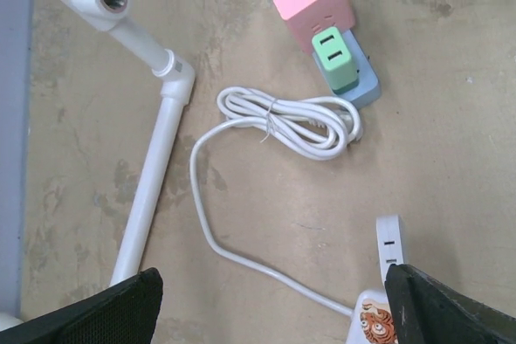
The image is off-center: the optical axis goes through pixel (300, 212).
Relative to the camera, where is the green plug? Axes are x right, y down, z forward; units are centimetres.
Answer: (2.9, -13.4, 32.1)
